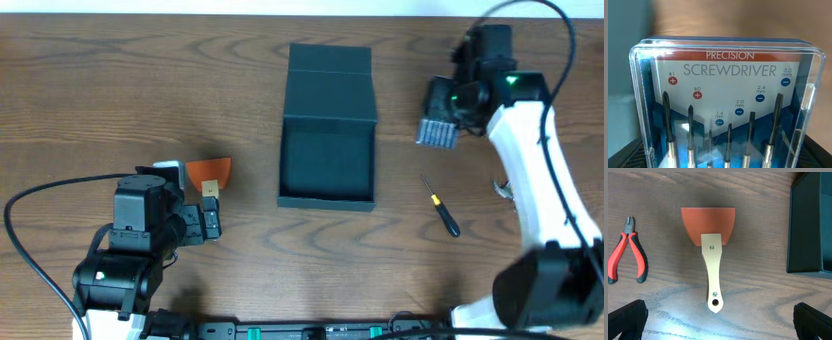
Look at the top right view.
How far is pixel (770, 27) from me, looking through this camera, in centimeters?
26.6 centimeters
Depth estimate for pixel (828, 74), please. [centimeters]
26.4 centimeters
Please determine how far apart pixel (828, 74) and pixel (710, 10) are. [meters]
0.192 meters
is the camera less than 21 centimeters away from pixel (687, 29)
No
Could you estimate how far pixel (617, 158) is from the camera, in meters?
0.063 meters
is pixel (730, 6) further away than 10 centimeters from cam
Yes
